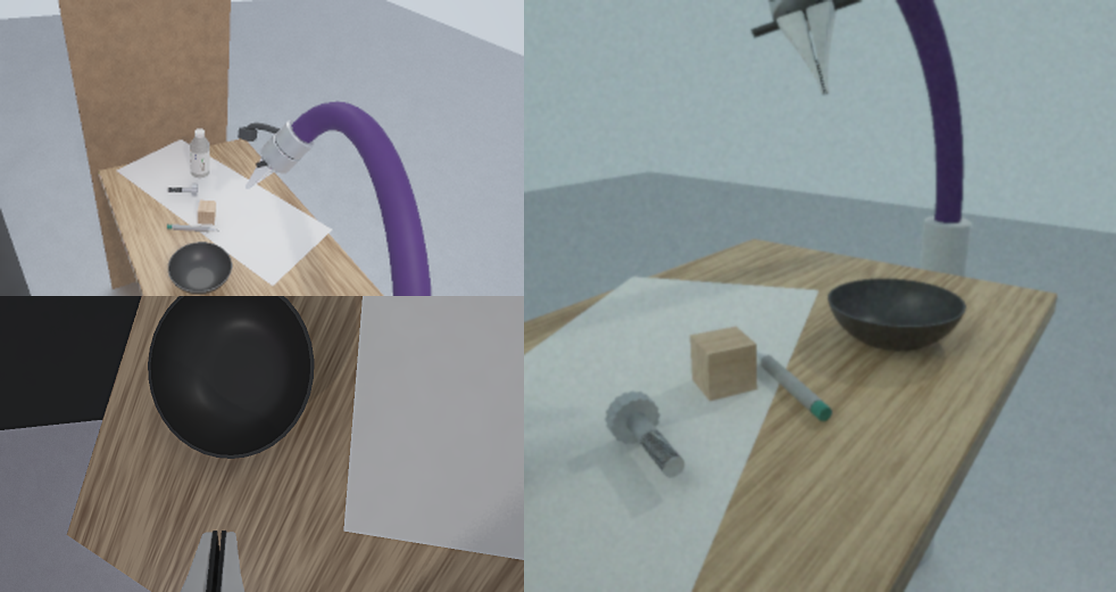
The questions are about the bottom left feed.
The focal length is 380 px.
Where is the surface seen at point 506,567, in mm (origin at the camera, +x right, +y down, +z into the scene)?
(197, 100, 312)

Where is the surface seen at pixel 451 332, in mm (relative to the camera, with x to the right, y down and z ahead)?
(149, -88, 300)

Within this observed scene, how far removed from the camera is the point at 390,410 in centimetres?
32.2

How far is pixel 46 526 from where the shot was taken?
58.87 inches

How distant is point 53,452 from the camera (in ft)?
4.700

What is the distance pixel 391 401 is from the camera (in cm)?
32.1

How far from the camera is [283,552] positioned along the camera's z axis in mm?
369

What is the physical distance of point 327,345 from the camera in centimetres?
33.0

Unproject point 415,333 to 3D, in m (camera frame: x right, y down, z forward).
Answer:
(0.124, -0.090, 0.308)

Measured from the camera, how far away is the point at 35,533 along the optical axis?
1.518 metres

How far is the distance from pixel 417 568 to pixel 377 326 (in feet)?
0.690

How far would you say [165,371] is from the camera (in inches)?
13.68

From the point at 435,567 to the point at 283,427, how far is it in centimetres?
17.7

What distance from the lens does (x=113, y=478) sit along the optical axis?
1.379 feet
